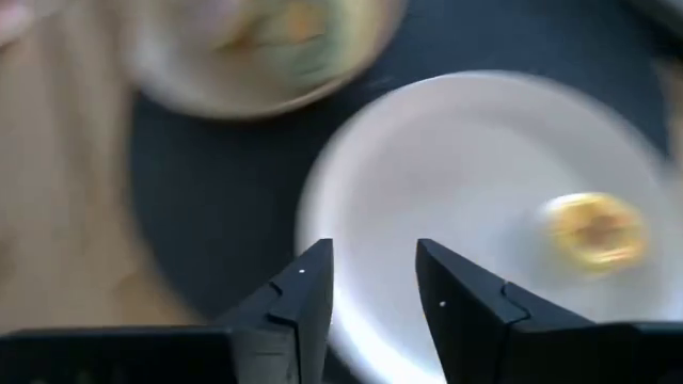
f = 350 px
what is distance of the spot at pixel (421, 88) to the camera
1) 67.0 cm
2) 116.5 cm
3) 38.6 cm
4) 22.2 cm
4) 22.2 cm
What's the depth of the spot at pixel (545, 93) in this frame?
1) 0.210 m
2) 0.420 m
1) 0.210 m
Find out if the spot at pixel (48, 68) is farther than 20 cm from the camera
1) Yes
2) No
1) Yes
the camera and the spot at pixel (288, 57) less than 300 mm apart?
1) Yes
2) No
1) Yes
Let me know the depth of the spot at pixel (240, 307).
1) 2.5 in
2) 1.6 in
1) 2.5 in
